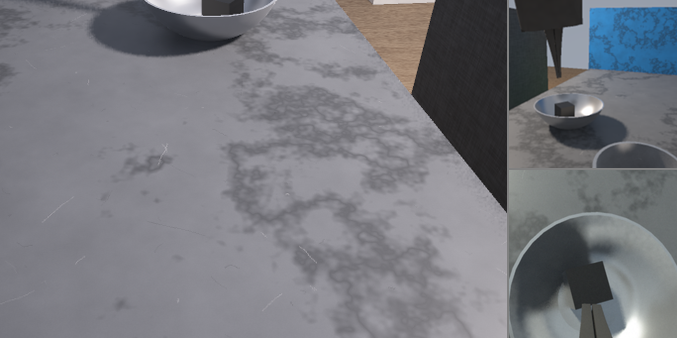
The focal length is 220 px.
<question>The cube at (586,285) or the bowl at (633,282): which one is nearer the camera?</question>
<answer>cube</answer>
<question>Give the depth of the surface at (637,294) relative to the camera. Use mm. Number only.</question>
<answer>253</answer>
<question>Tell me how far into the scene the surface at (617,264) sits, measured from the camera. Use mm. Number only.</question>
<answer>257</answer>
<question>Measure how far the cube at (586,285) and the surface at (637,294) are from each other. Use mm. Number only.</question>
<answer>73</answer>
